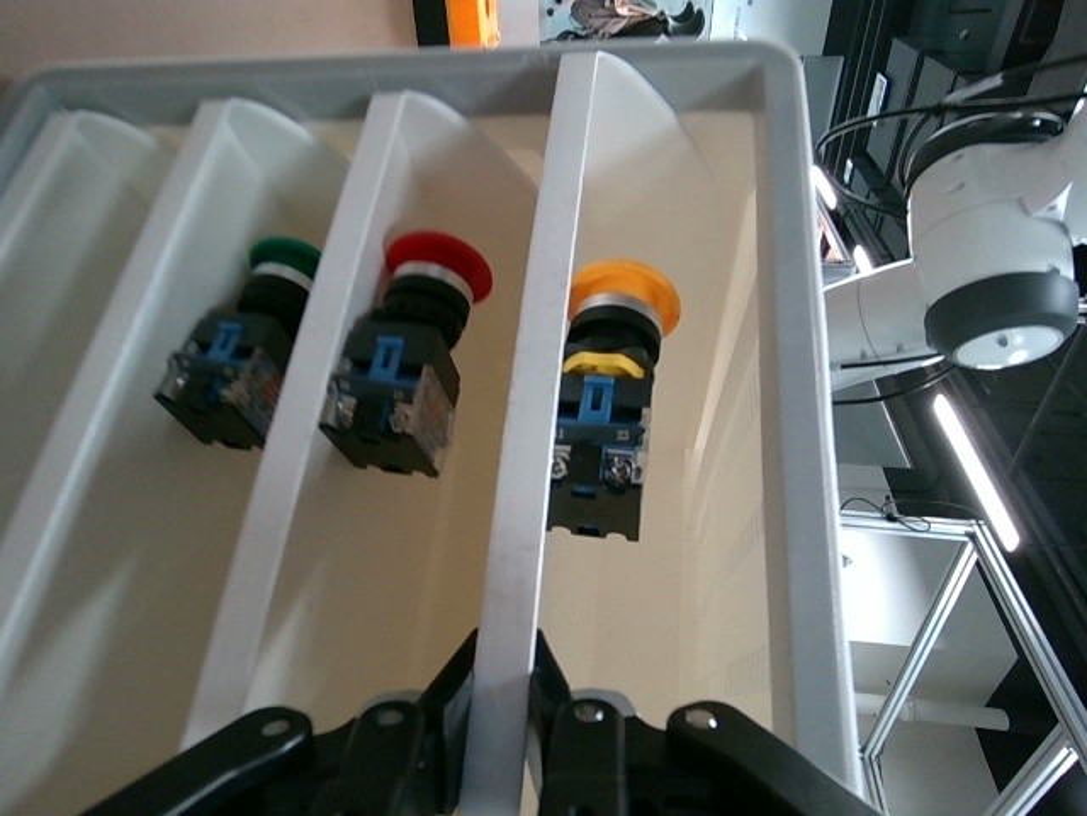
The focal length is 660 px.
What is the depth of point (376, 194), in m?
0.206
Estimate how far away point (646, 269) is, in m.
0.223
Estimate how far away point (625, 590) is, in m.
0.349
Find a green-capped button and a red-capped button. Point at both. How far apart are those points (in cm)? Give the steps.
Green-capped button: pixel (248, 340), depth ≈ 22.4 cm
Red-capped button: pixel (418, 347), depth ≈ 20.0 cm
Difference in the image plane ≈ 6.3 cm
Depth difference = 22.4 - 20.0 = 2.4 cm
Straight-line distance = √(difference in the image plane² + depth difference²) = √(6.3² + 2.4²) = 6.7 cm
